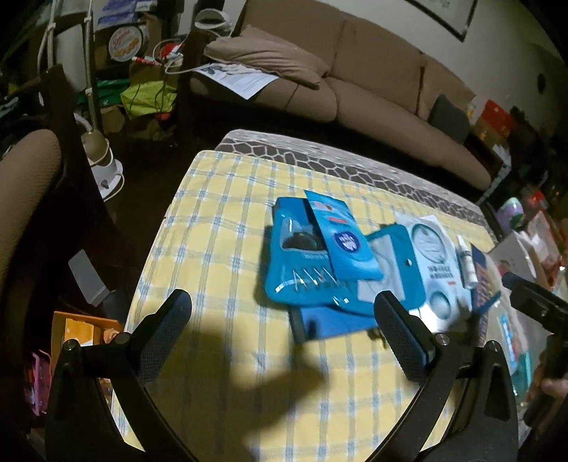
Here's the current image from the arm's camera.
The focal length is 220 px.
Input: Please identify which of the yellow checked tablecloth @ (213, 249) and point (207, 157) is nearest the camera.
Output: the yellow checked tablecloth @ (213, 249)
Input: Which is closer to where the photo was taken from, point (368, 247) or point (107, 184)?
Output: point (368, 247)
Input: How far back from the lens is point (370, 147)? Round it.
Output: 87 centimeters
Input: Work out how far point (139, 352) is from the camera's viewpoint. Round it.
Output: 6 centimeters
